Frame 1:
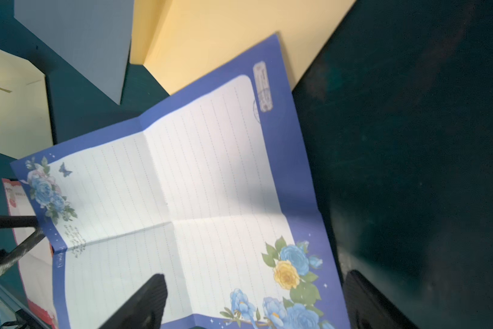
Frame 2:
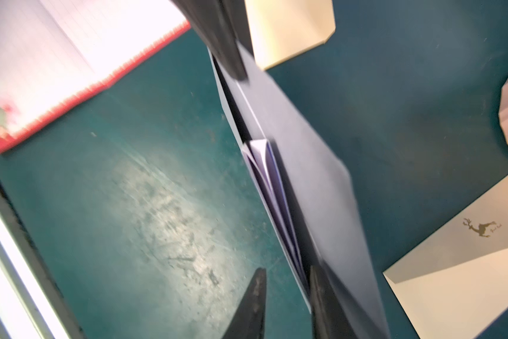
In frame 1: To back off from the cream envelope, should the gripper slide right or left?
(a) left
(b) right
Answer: b
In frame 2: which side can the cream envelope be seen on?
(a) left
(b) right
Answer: b
